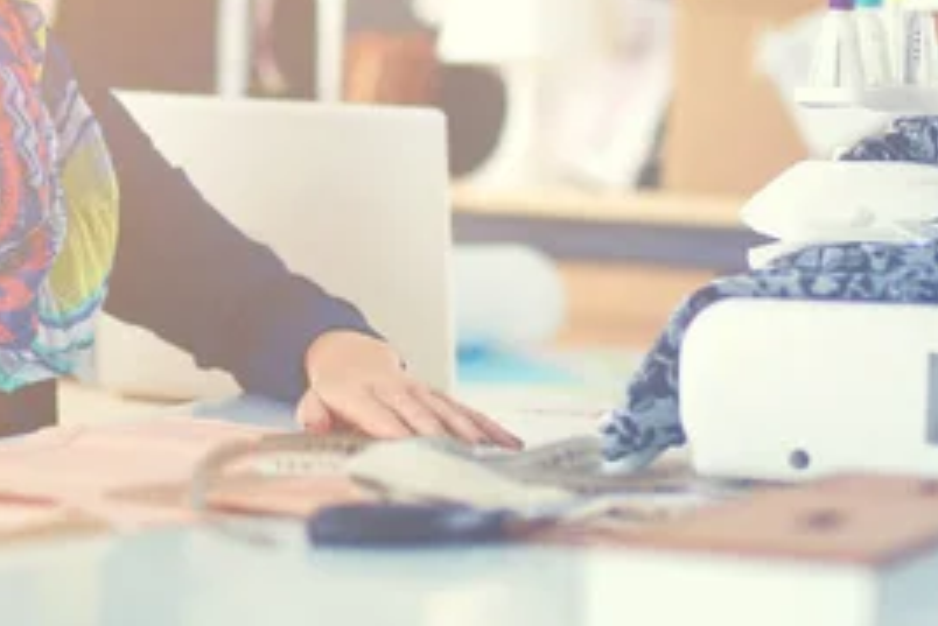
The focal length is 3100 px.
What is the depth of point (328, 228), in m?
2.479
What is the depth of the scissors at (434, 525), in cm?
161.7
